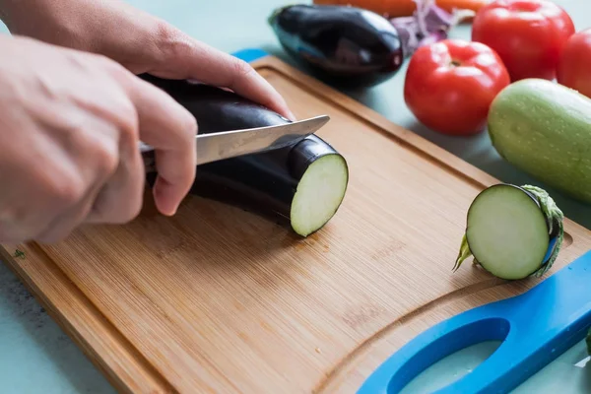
Operator: Test: the eggplant at (262, 174) width greater than 0.033 m? Reply YES or NO.
Robot: YES.
Operator: camera to the eggplant at (262, 174) distance pls
Tell me briefly.
Robot: I'd estimate 0.649 m.
Operator: The red tomato at (454, 85): how wide? Tell me briefly.
Robot: 0.076 m
Operator: The knife at (244, 141) and the red tomato at (454, 85): which of them is farther from the lens? Tell me briefly.
Robot: That would be the red tomato.
